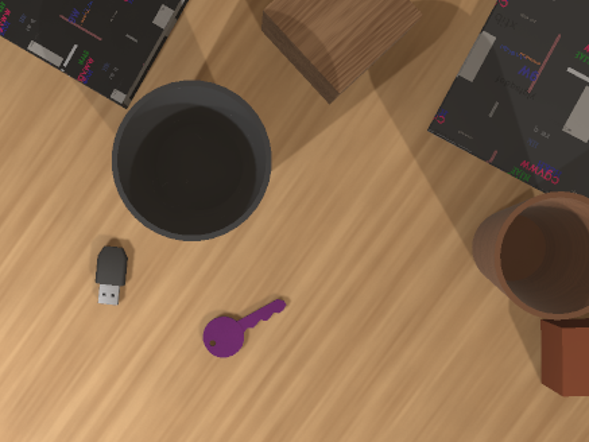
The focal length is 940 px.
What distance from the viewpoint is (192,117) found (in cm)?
54.6

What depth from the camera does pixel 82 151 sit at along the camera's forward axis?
563 mm

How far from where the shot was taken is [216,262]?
56.8cm

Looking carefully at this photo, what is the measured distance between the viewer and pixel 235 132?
1.781 feet

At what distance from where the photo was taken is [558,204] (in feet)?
1.68

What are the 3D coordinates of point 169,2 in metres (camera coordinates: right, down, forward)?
(-0.072, -0.124, 0.537)

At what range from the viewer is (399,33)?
51.1 cm

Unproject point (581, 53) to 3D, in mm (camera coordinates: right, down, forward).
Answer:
(166, -97, 567)

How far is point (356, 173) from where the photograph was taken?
1.874ft

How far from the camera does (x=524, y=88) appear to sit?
56.6cm

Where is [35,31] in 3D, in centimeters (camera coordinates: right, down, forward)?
(-14.8, -10.8, 53.4)

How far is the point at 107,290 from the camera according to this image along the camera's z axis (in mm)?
559
